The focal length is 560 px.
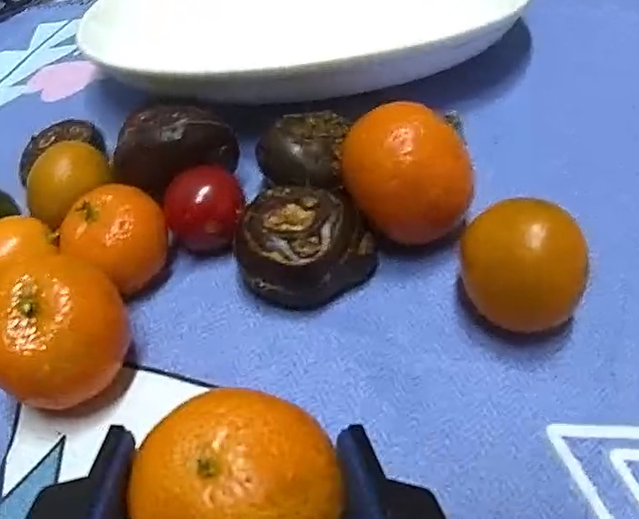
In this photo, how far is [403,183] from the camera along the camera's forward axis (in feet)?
0.521

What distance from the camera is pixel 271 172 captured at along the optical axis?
7.50 inches

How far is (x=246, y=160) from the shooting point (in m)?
0.222

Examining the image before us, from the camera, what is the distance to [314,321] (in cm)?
16.5

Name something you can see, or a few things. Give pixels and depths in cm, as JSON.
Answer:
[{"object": "small red tomato", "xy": [204, 207], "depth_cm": 17.6}, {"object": "white oval ceramic plate", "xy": [307, 11], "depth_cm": 31.3}, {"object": "lone orange fruit", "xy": [522, 263], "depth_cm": 13.6}, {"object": "larger orange mandarin", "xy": [235, 491], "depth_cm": 9.4}]

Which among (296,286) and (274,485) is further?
(296,286)

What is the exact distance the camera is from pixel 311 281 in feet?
0.525

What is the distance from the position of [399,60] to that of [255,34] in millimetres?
128

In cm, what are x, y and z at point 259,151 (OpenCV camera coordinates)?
(-2.1, -3.9, 19.5)

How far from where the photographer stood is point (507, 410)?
0.138 m

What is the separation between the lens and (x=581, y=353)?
14.6 cm

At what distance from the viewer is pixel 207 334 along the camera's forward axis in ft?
0.544

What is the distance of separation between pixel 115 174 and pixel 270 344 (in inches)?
3.43

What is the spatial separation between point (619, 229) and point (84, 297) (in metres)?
0.174

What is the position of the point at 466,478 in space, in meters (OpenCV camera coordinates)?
(0.038, 0.053, 0.126)

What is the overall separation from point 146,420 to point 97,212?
0.226 feet

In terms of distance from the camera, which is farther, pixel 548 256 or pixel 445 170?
pixel 445 170
